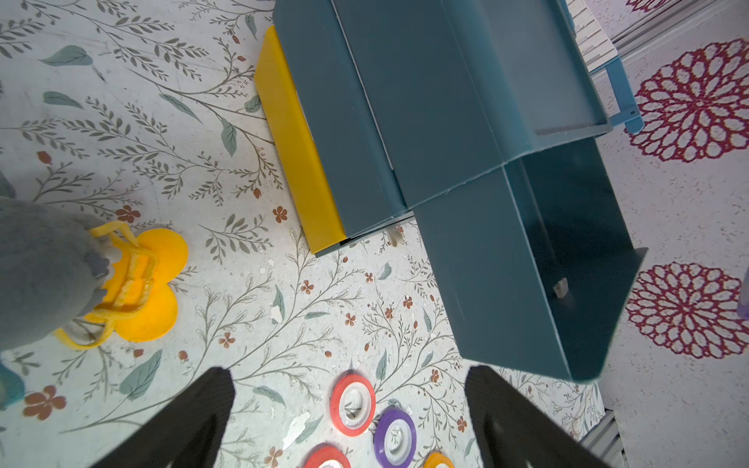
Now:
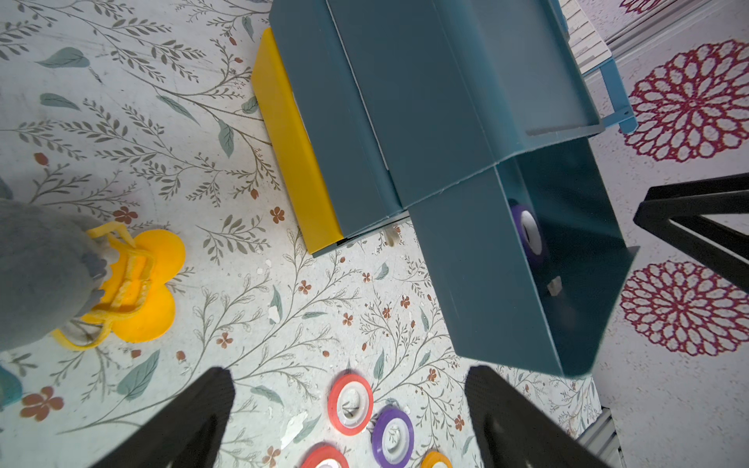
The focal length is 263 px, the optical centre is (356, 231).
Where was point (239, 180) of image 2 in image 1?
[242, 179]
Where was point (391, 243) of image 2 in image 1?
[394, 243]
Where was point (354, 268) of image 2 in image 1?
[357, 268]
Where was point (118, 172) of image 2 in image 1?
[121, 171]
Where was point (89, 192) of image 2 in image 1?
[92, 191]
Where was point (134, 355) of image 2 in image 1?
[136, 354]
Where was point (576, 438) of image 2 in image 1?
[579, 440]
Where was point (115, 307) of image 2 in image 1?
[118, 306]
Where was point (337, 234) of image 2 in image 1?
[340, 234]
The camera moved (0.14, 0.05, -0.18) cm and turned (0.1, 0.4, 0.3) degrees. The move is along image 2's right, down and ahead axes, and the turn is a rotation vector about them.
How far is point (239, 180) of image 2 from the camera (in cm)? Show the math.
Same point in image 1: (242, 179)
Lens distortion: small
With the camera's turn undone = (242, 179) rotated by (-0.1, -0.4, -0.3) degrees = (240, 180)
Disparity in x = 240 - 239 = 1 px, too small to triangulate
Estimated depth ≈ 27.3 cm
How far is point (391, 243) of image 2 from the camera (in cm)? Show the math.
Same point in image 1: (394, 243)
Lens distortion: small
With the camera's turn undone = (394, 243) rotated by (-0.1, -0.4, -0.3) degrees = (392, 243)
Disparity in x = 392 - 391 = 1 px, too small to triangulate
Estimated depth ≈ 35.9 cm
